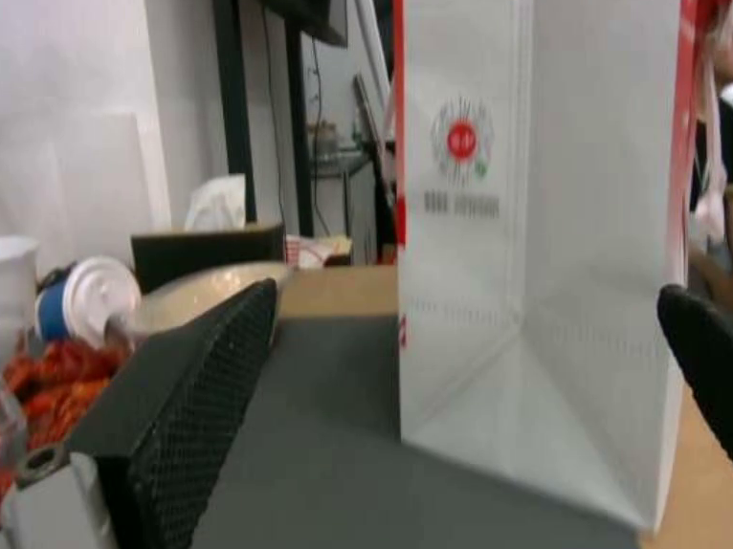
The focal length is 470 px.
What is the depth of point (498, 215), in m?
0.313
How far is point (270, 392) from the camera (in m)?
0.479
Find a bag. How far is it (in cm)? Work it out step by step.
Location: (540, 216)
Edges: (405, 221), (683, 230)
Size in the image = sqrt((683 - 405)^2 + (230 - 221)^2) = 278 px
Real size: about 18.0 cm
Depth = focal length * real size / size in the image = 470 * 18.0 / 278 = 30.4 cm
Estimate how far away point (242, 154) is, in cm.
96.8
